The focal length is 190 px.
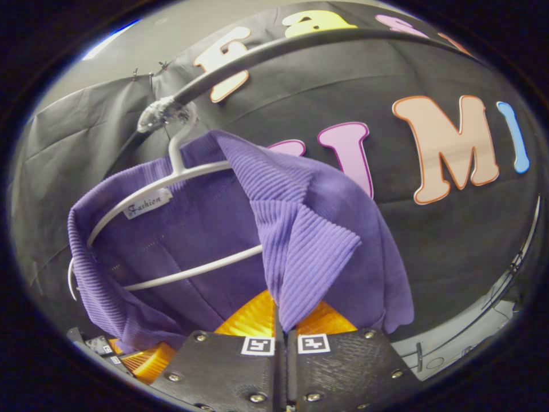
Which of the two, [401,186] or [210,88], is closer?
[210,88]

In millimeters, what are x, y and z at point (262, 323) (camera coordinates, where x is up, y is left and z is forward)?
(-73, 7, 81)

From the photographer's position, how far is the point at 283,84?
1.268ft

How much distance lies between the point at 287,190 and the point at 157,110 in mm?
141

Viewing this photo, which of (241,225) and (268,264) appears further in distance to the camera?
(241,225)

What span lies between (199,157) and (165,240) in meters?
0.089

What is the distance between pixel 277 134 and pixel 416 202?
0.413 metres

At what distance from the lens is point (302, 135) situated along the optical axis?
0.424 meters

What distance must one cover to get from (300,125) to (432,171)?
1.168ft

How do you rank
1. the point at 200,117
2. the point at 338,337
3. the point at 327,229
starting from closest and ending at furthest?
the point at 338,337 → the point at 327,229 → the point at 200,117

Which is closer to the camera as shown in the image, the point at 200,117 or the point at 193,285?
the point at 193,285

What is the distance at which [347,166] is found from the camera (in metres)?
0.404

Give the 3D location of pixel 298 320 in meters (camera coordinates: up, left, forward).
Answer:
(-0.068, -0.012, 0.079)

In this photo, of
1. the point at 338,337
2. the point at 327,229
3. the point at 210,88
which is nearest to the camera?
the point at 338,337

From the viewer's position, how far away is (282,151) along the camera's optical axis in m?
0.464

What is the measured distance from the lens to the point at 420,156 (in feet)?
1.012

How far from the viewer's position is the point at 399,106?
0.281 meters

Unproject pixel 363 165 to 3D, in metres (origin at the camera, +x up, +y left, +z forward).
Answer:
(0.110, -0.209, 0.386)

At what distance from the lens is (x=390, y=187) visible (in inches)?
14.85

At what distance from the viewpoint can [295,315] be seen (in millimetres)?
80

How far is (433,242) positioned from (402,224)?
0.438 feet

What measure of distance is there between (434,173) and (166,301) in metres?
0.557

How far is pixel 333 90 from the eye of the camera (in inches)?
13.37
